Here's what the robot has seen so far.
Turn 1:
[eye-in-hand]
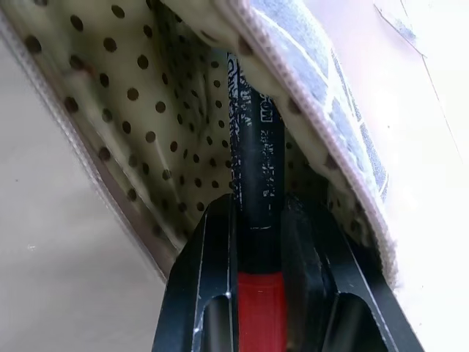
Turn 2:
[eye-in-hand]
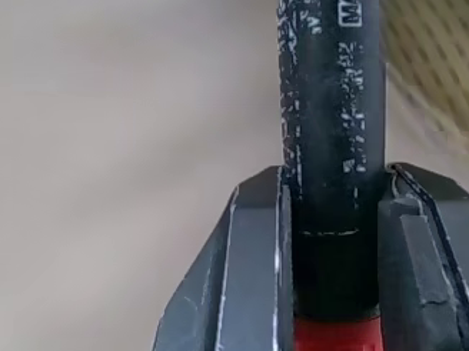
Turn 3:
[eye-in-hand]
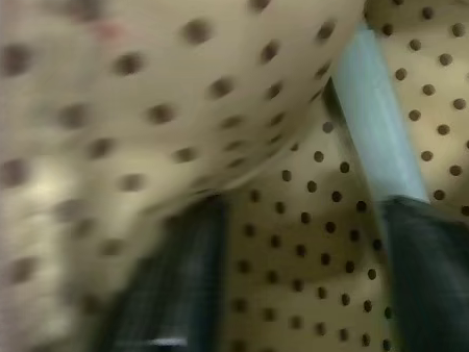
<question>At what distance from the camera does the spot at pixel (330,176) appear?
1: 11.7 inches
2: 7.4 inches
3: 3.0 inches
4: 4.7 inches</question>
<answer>4</answer>
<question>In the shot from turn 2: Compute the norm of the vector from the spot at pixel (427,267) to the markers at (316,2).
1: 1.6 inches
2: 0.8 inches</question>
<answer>1</answer>
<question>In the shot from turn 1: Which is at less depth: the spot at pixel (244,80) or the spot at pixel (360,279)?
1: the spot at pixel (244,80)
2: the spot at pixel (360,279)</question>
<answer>2</answer>
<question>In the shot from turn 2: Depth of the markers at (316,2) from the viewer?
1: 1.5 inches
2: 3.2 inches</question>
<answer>2</answer>
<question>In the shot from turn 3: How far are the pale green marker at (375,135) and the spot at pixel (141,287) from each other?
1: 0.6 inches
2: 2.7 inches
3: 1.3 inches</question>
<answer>2</answer>
